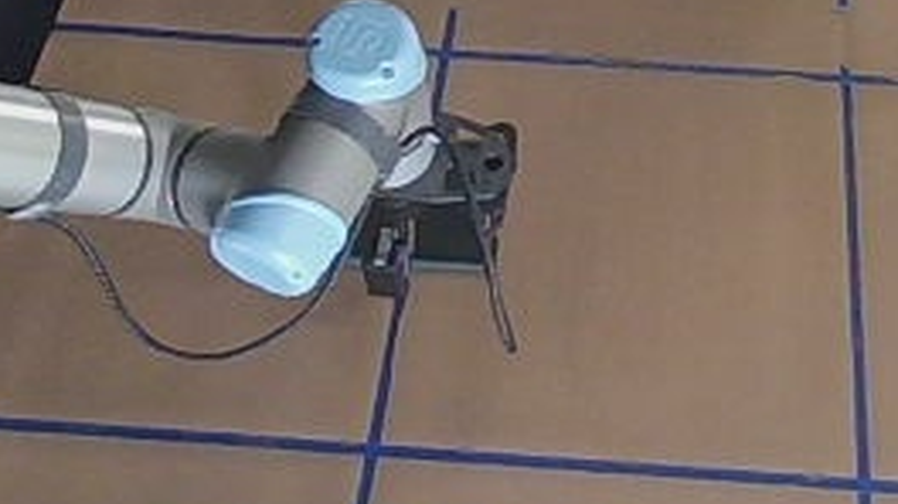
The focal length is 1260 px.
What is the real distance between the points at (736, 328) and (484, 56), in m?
0.38
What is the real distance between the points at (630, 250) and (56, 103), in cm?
52.2
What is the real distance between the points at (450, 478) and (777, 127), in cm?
44.3
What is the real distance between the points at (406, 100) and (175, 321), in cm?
39.0
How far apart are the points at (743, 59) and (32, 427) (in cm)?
71.5
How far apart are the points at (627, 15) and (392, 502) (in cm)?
53.0
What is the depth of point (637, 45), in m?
1.26
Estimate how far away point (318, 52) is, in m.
0.83
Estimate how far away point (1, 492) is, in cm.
100.5
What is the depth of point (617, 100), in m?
1.22
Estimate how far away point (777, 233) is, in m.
1.14
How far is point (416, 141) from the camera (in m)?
0.90
